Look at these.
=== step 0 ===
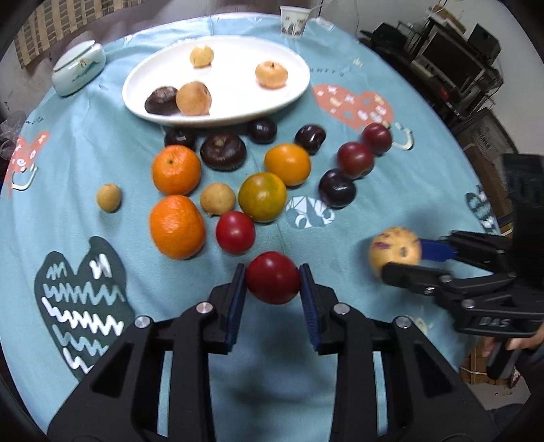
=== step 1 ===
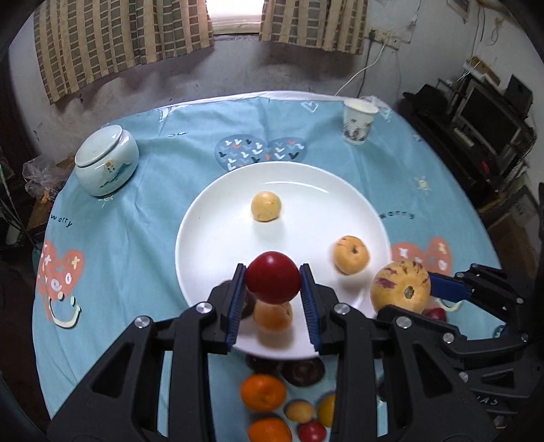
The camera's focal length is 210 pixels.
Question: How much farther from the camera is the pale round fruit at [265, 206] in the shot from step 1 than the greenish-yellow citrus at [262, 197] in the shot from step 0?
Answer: 10.2 cm.

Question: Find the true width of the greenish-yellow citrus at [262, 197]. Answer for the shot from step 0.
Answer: 3.7 cm.

